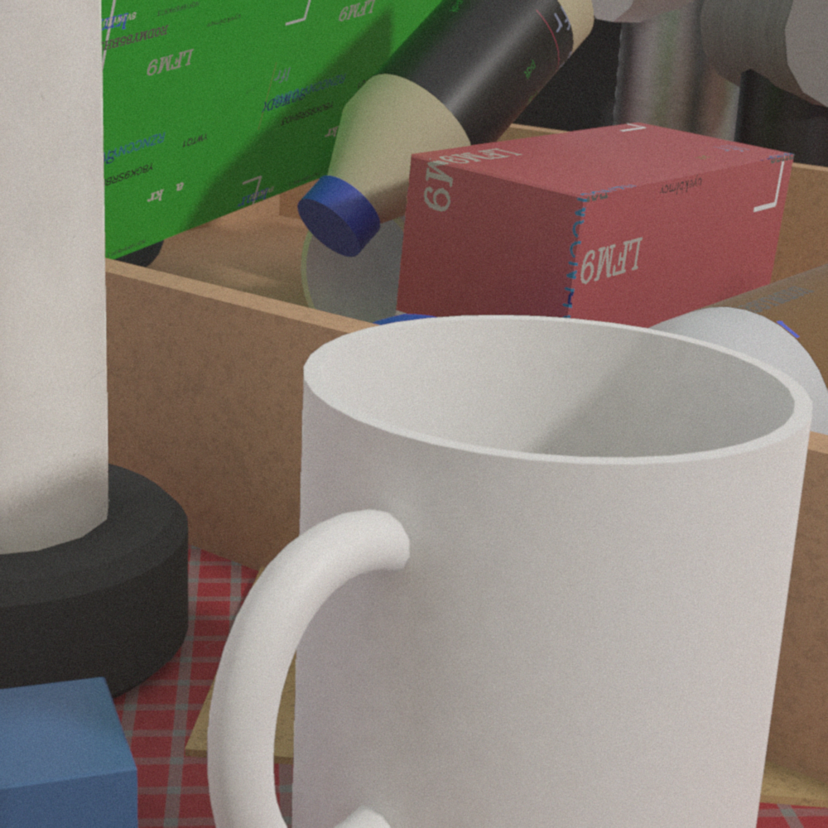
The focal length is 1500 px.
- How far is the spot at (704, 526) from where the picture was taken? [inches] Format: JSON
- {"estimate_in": 9.3}
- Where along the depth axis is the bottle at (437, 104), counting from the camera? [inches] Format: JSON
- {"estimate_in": 22.3}
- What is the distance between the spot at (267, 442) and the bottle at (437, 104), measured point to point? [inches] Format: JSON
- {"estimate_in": 8.1}
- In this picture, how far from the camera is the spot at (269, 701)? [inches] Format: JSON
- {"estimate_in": 8.7}
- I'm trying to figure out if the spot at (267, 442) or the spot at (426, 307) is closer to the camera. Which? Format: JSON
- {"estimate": "spot at (267, 442)"}
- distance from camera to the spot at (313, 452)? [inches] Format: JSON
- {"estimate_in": 10.1}
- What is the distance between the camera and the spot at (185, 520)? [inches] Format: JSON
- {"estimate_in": 14.6}
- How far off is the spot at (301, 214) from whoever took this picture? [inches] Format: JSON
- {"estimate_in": 22.7}
